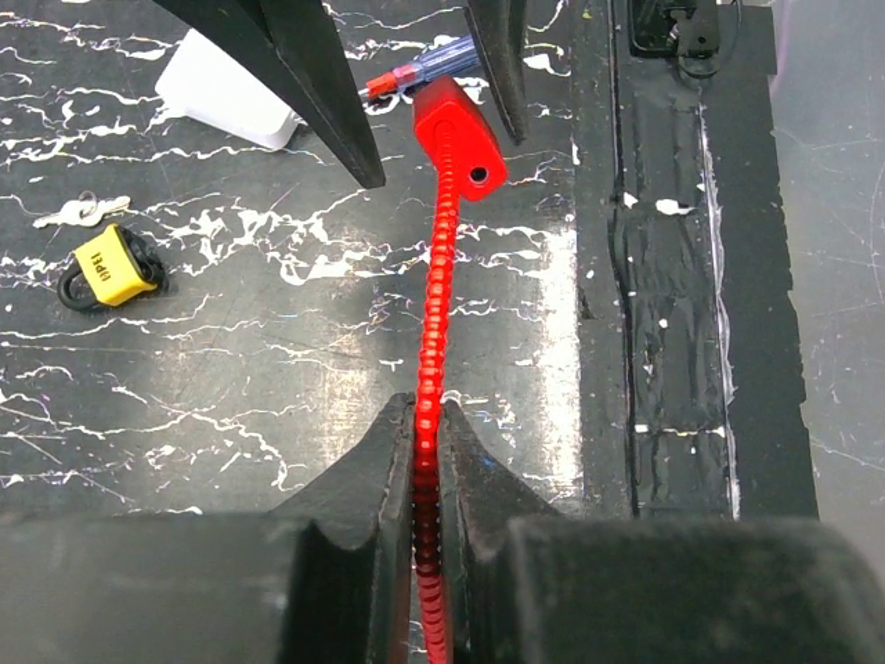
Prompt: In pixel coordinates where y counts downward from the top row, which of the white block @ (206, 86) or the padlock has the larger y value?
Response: the padlock

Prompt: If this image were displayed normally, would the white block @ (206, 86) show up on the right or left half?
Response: left

